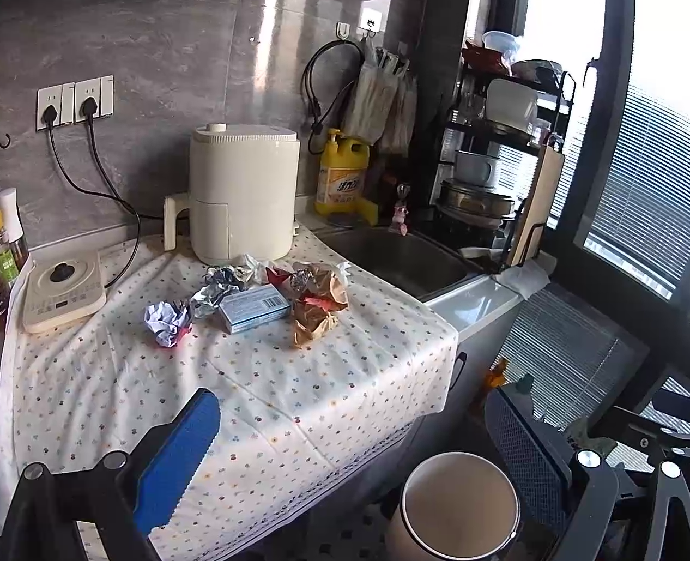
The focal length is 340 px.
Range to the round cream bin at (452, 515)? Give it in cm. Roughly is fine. Around 62 centimetres
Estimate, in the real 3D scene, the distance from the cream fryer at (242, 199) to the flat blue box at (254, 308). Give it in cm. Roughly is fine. Around 20 centimetres
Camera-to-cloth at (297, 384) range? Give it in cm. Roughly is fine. Around 41 centimetres
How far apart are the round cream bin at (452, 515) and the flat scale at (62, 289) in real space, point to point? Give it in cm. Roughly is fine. Around 95 centimetres
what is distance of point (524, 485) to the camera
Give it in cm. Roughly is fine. Around 8 centimetres
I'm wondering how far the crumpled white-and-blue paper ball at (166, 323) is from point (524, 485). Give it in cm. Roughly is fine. Around 44 centimetres
